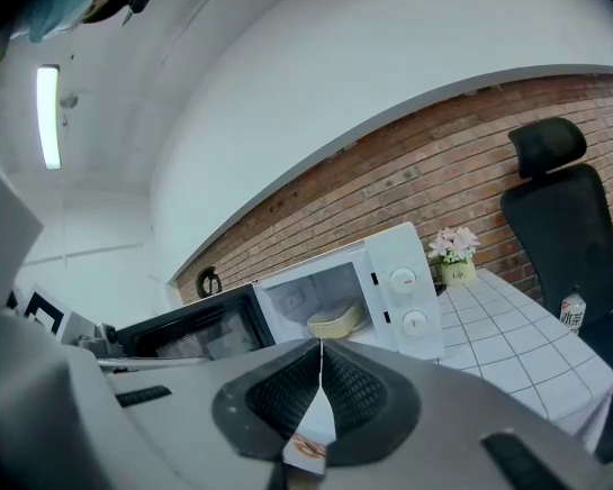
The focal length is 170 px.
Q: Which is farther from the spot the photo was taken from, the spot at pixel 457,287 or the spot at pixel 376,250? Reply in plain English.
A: Checking the spot at pixel 457,287 against the spot at pixel 376,250, the farther from the camera turns out to be the spot at pixel 457,287.
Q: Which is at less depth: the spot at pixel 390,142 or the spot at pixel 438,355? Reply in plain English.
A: Depth-wise, of the spot at pixel 390,142 and the spot at pixel 438,355, the nearer is the spot at pixel 438,355.
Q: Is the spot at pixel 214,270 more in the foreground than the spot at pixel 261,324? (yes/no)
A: no
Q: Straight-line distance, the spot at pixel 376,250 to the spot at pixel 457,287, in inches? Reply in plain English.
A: The distance from the spot at pixel 376,250 to the spot at pixel 457,287 is 17.2 in.
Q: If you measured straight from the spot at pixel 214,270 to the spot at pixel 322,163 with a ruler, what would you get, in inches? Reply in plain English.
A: The spot at pixel 214,270 and the spot at pixel 322,163 are 32.5 in apart.
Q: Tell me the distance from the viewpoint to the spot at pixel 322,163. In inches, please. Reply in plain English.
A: The camera depth at the spot at pixel 322,163 is 32.0 in.
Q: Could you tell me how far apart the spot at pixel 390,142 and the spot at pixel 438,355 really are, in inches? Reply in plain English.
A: The real-world distance between the spot at pixel 390,142 and the spot at pixel 438,355 is approximately 30.5 in.
